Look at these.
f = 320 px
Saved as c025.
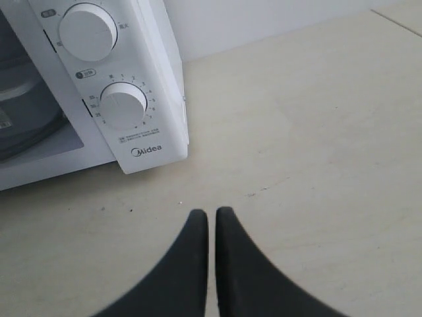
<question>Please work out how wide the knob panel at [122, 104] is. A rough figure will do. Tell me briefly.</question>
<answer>Around 4 cm across.</answer>
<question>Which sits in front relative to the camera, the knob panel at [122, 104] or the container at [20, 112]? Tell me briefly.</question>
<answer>It's the knob panel.</answer>
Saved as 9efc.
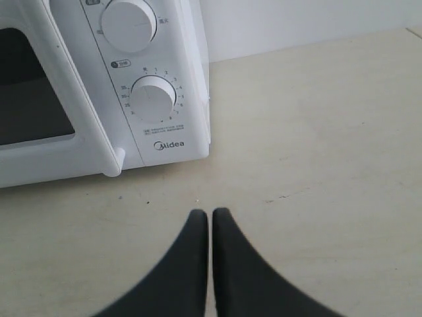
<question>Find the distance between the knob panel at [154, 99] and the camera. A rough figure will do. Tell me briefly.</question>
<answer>I'd say 32 cm.</answer>
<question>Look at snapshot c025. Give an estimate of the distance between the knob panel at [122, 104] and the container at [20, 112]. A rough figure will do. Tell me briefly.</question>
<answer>About 20 cm, straight-line.</answer>
